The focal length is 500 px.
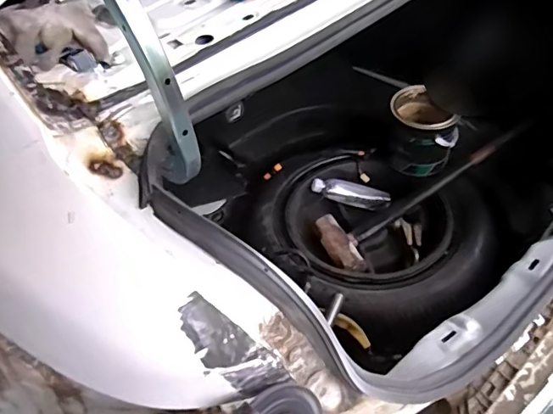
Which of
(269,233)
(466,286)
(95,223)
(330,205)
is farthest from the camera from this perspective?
(330,205)

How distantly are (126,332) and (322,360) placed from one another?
0.672 ft

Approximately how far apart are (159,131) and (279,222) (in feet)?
2.30

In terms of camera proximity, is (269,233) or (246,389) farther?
(269,233)

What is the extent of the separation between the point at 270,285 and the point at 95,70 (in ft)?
1.04

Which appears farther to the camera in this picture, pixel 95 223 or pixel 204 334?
pixel 95 223

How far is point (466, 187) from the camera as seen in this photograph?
1.32m

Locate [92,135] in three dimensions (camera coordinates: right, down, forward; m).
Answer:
(-0.194, -0.075, 0.527)

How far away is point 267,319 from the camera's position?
1.518 feet

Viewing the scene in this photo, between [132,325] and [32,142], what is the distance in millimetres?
221

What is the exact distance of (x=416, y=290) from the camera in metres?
1.01

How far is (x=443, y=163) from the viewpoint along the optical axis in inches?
49.41

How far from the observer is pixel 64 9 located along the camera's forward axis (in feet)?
2.06

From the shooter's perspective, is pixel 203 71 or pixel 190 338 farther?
pixel 203 71

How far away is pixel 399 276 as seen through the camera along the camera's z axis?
104.8cm

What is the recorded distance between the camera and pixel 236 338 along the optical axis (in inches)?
15.45

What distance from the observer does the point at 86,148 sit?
0.53 meters

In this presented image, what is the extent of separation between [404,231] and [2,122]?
890 mm

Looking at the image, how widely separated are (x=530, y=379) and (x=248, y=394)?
0.69 metres

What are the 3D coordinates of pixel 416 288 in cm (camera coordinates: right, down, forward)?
(28.4, 16.6, 101.4)

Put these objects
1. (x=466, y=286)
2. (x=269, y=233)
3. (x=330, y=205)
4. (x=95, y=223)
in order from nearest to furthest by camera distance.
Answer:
(x=95, y=223) < (x=466, y=286) < (x=269, y=233) < (x=330, y=205)

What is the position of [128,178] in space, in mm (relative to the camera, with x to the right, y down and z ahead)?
(-155, -30, 526)

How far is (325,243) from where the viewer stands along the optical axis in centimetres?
115.5
